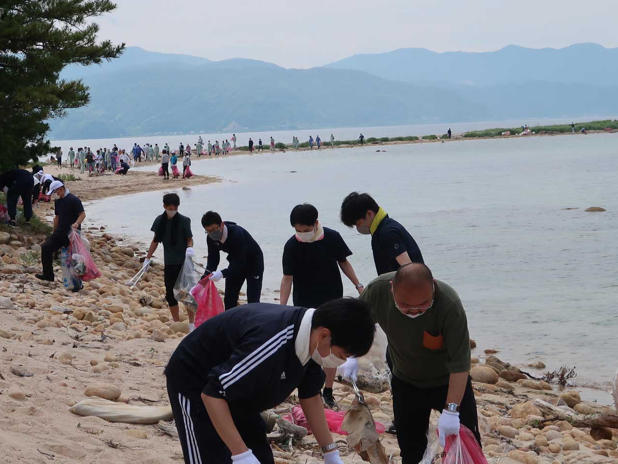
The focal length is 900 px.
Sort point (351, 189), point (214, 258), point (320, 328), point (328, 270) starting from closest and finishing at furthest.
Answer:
point (320, 328) < point (328, 270) < point (214, 258) < point (351, 189)

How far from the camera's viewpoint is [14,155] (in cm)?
1908

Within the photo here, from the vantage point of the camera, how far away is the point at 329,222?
28.0 metres

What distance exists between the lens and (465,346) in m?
4.77

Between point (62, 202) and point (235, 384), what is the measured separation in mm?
8966

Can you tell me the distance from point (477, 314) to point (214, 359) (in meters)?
11.9

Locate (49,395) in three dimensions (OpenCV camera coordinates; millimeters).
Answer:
(-2025, 1280, 6856)

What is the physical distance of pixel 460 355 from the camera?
475cm

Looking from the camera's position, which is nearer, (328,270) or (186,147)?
(328,270)

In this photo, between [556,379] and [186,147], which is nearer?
[556,379]

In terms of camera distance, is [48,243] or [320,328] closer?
[320,328]

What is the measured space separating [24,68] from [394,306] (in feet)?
45.1

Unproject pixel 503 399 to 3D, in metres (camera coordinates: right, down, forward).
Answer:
(2.02, 1.75, 9.65)

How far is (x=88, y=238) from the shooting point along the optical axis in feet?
71.7

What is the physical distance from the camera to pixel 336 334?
3.47m

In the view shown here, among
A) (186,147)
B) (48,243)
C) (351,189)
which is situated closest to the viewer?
(48,243)

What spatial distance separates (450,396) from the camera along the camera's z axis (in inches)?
188

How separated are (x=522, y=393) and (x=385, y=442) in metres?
3.40

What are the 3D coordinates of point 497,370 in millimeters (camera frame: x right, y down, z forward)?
(2180, 1617, 10730)

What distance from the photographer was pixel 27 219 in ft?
60.6

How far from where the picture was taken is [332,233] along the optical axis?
7.68 meters

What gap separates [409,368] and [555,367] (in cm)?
724

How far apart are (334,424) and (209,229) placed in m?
3.53
